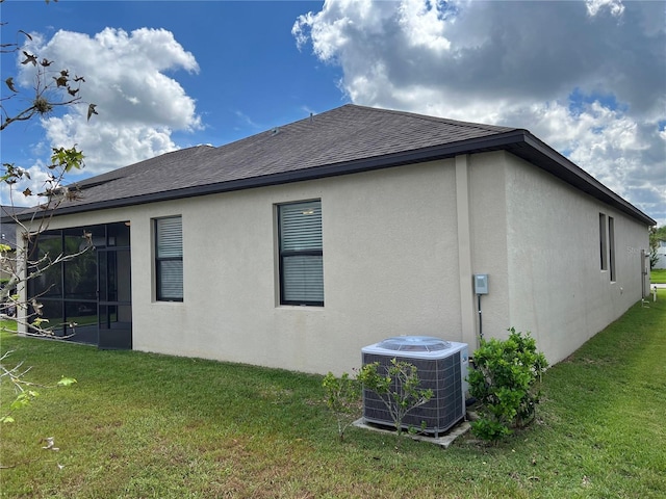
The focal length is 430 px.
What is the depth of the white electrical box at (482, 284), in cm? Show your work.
Endpoints: (481, 274), (481, 295)
Actual size ≈ 25.4 cm
Size in pixels = 295 - 274 = 21 px
Distance from the camera = focal length · actual size / size in pixels = 430 · 25.4 / 21 = 520.1 cm
